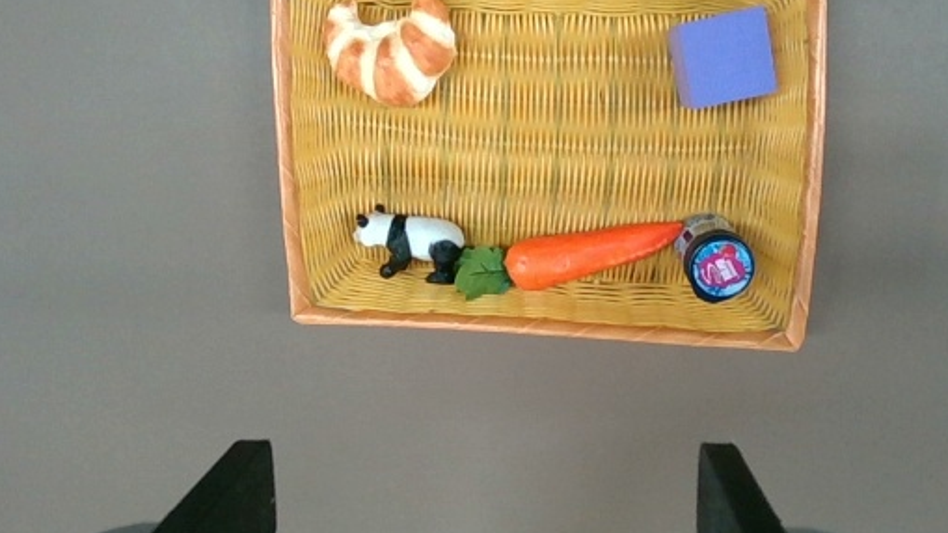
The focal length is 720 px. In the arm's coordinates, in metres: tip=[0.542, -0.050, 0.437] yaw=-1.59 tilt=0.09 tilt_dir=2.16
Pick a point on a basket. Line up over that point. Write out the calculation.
Basket: at (555, 129)
Going straight down, the gripper lands at: (556, 215)
Error right in the picture ~ 0.001 m
Error up in the picture ~ 0.071 m
Picture right, in the arm's axes = (cos(yaw), sin(yaw)) = (cos(-1.59), sin(-1.59)) = (-0.019, -1.000)
Picture up, in the arm's axes = (-sin(yaw), cos(yaw)) = (1.000, -0.019)
Move = error right * picture right + error up * picture up = 0.001 * (-0.019, -1.000) + 0.071 * (1.000, -0.019) = (0.071, -0.002) m
Target = tip + move = (0.542, -0.050) + (0.071, -0.002) = (0.613, -0.052) m
Distance to move = sqrt(0.071**2 + (-0.002)**2) = 0.071 m
Lined up before moving (within 0.02 m)? 0.071 >= 0.02, so no
